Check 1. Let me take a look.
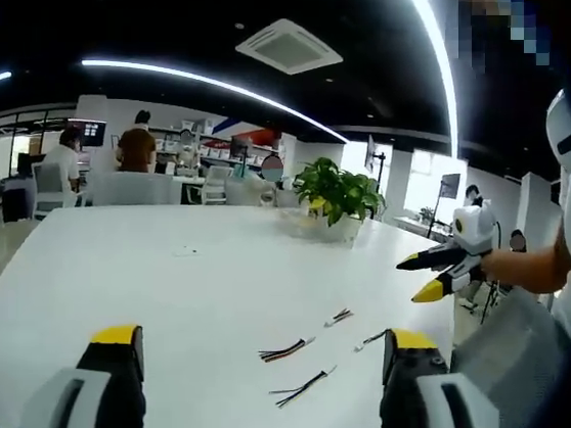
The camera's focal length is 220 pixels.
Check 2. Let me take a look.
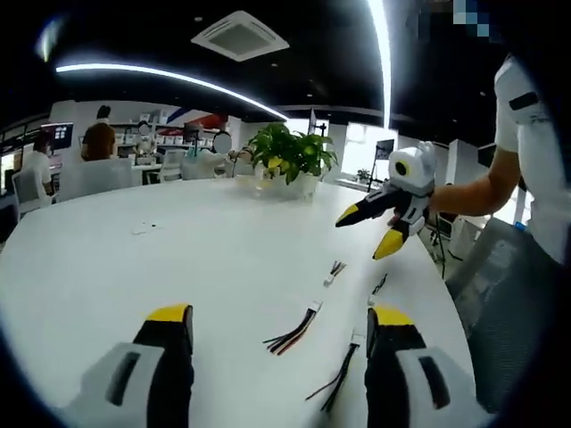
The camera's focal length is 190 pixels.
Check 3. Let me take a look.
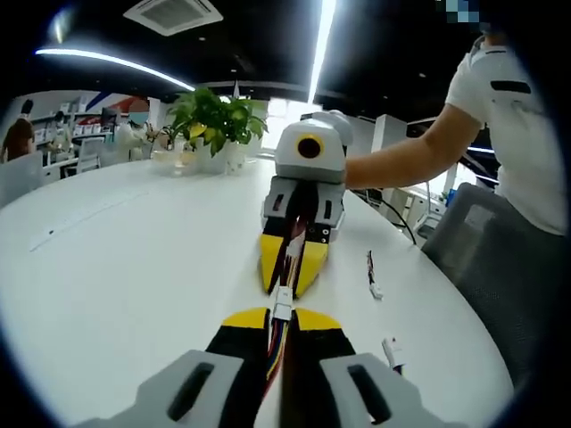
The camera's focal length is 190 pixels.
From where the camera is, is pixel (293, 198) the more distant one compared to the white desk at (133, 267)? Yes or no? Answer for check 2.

yes

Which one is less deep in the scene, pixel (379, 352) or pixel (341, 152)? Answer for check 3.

Pixel (379, 352) is nearer the lens.

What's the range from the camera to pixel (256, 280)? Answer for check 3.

Maybe 0.5 feet.

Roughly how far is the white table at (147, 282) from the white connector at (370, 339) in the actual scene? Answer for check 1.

Close to 1.3 feet.

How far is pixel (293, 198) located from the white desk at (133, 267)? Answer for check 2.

About 2.1 feet apart.

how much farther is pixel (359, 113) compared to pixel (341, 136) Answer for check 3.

Roughly 14.4 feet.

